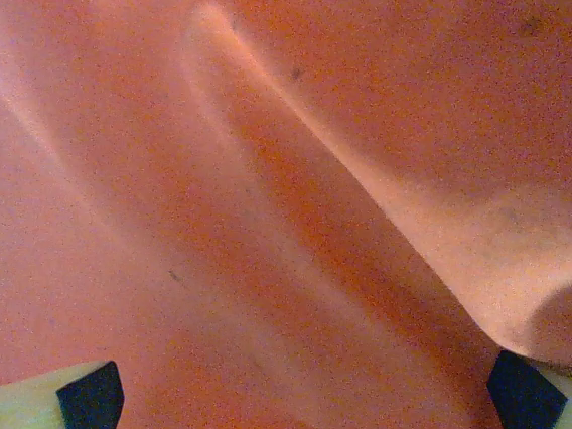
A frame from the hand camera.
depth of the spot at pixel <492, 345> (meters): 0.092
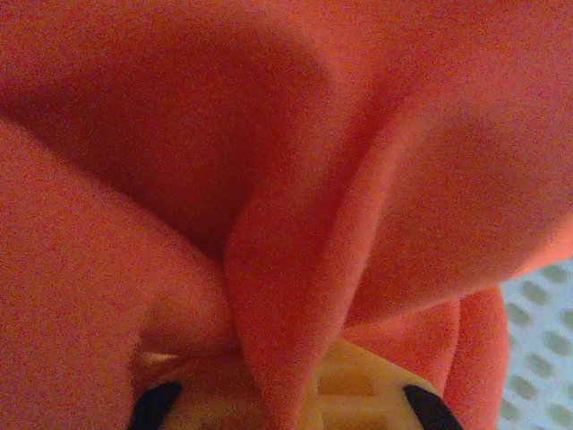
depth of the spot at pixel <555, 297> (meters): 0.117
